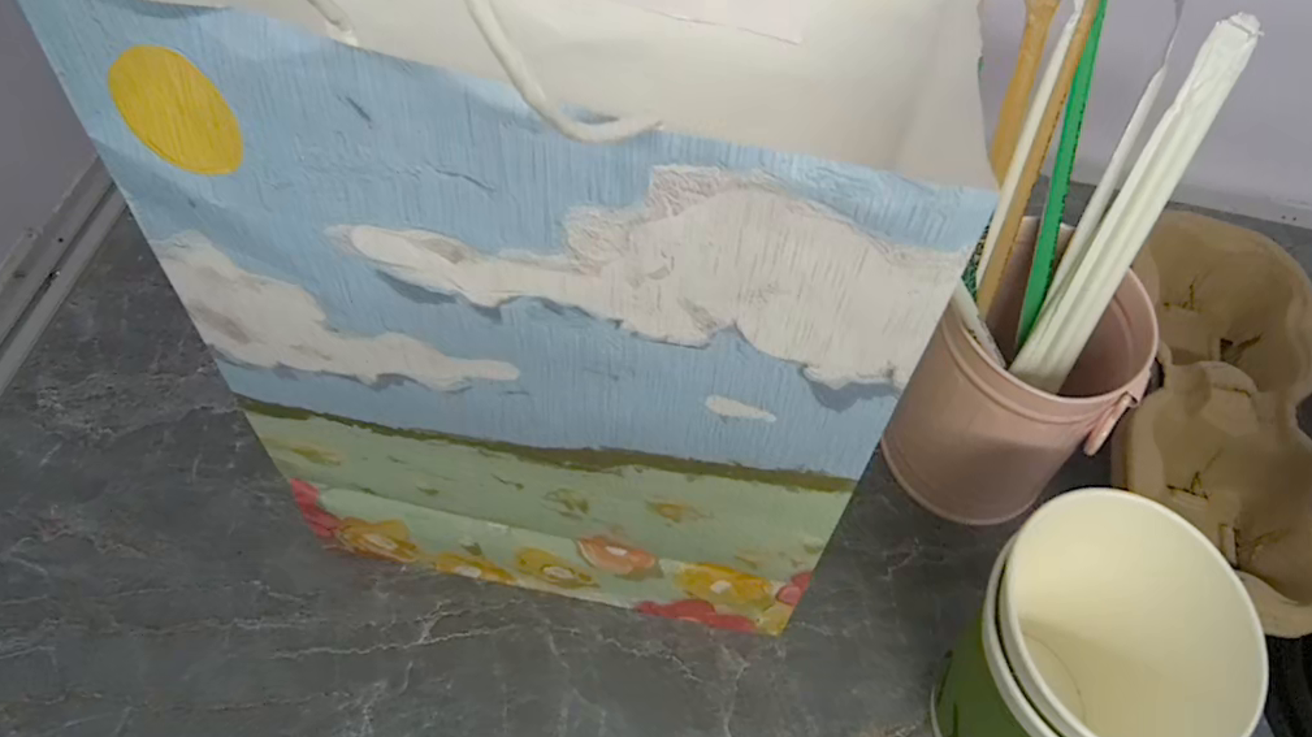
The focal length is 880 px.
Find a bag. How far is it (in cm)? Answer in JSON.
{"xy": [523, 85], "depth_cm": 17.5}
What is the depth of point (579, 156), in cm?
18.8
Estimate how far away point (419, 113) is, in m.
0.190
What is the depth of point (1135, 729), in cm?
32.9
